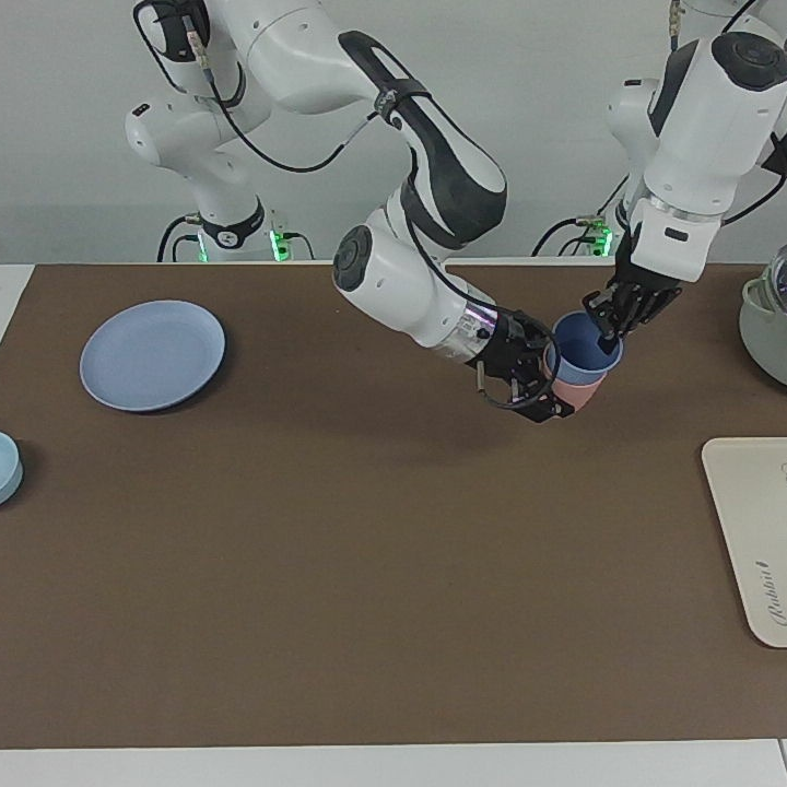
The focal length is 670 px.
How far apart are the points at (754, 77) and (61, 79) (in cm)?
160.8
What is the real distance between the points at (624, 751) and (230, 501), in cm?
60.6
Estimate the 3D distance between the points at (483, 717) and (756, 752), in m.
0.319
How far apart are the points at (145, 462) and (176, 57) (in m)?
0.553
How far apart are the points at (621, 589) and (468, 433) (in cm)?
31.4
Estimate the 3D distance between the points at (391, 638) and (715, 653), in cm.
41.0
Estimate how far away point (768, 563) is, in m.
0.914
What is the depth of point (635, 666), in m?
0.841
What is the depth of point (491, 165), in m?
0.703
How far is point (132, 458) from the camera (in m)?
0.994
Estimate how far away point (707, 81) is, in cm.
54.5
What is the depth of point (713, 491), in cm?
96.9
